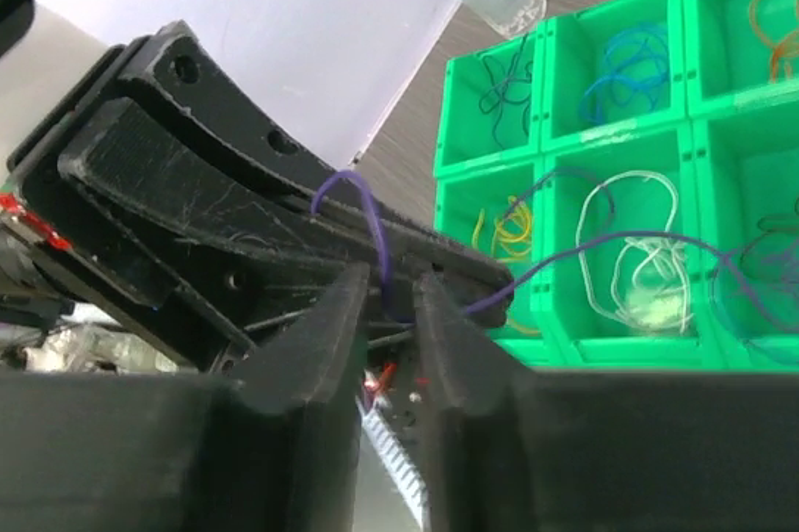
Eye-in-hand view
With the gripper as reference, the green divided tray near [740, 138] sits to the right.
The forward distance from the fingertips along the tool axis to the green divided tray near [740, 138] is 0.232 metres.
